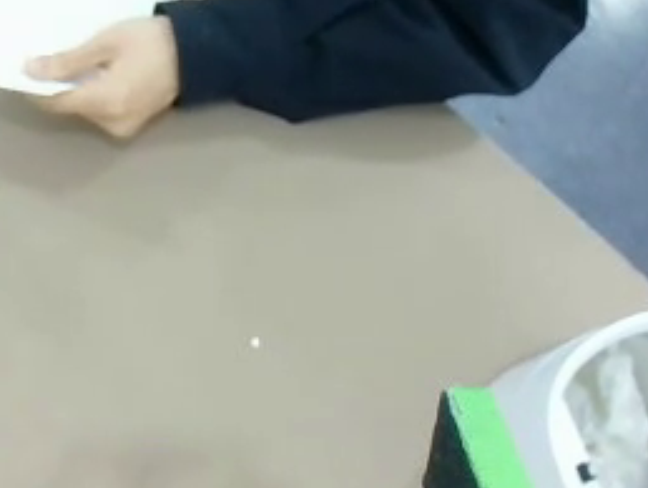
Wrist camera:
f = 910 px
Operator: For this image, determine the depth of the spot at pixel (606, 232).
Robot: 167.2cm
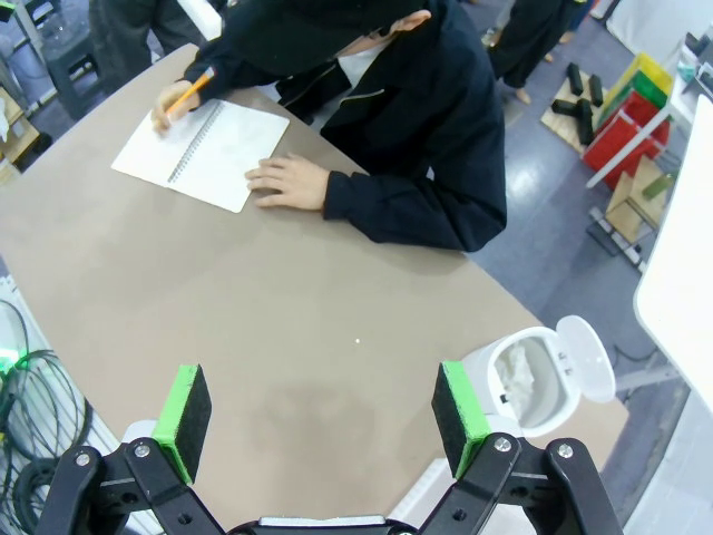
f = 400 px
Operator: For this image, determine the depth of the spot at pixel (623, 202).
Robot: 151.4cm
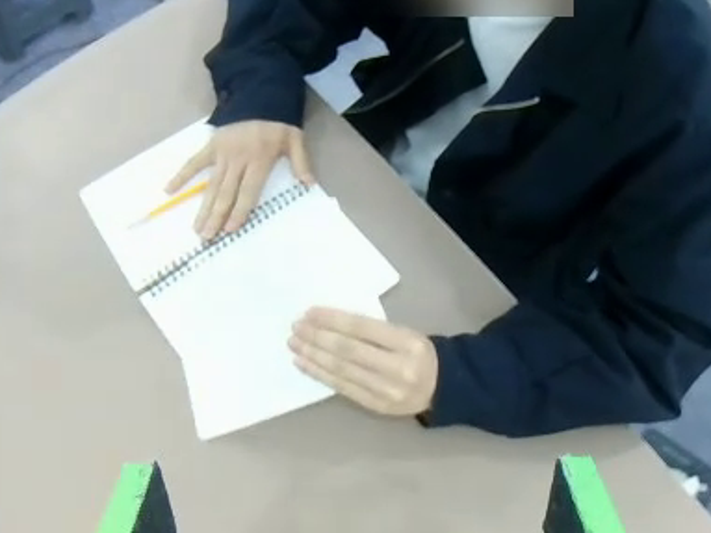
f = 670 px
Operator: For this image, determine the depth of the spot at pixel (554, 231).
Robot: 65.1cm
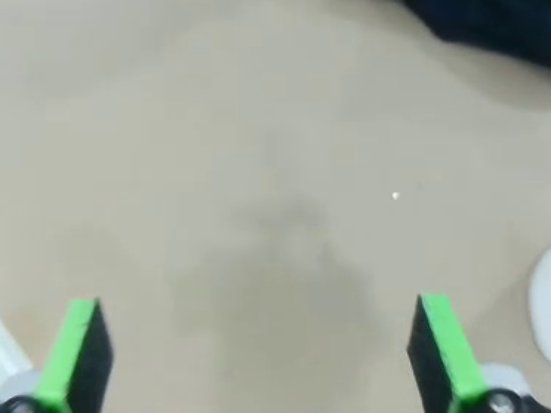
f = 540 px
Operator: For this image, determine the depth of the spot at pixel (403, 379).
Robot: 46.4cm
